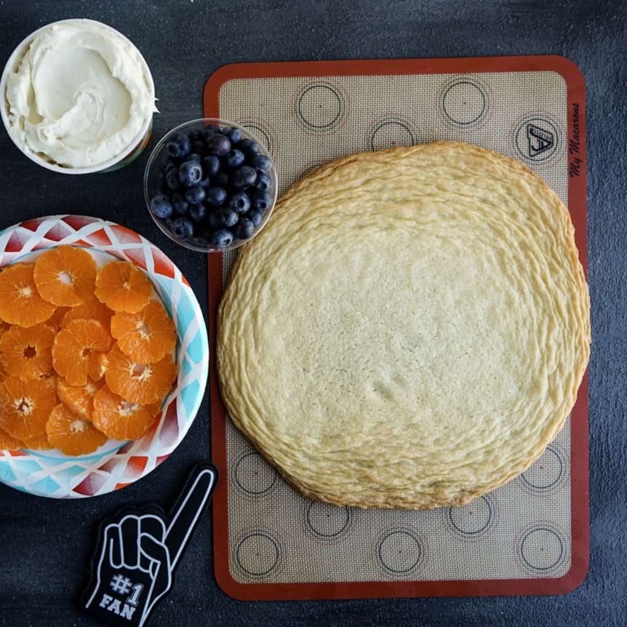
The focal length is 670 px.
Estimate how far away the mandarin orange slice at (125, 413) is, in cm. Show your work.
Edge pixels: (92, 401), (157, 420)
Actual size: about 4.7 cm
Apparent size = sqrt((157 - 92)^2 + (420 - 401)^2) = 68 px
Distance from the camera = focal length * actual size / apparent size = 670 * 4.7 / 68 = 46.3 cm
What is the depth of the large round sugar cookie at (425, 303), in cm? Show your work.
Edge pixels: (217, 324), (590, 324)
Actual size: about 27.6 cm
Apparent size = 590 - 217 = 373 px
Distance from the camera = focal length * actual size / apparent size = 670 * 27.6 / 373 = 49.6 cm
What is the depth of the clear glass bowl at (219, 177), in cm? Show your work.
Edge pixels: (143, 185), (279, 185)
Actual size: about 9.4 cm
Apparent size = 279 - 143 = 136 px
Distance from the camera = focal length * actual size / apparent size = 670 * 9.4 / 136 = 46.3 cm
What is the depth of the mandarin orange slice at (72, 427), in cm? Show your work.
Edge pixels: (51, 411), (101, 446)
Actual size: about 4.3 cm
Apparent size = sqrt((101 - 51)^2 + (446 - 411)^2) = 61 px
Distance from the camera = focal length * actual size / apparent size = 670 * 4.3 / 61 = 47.2 cm
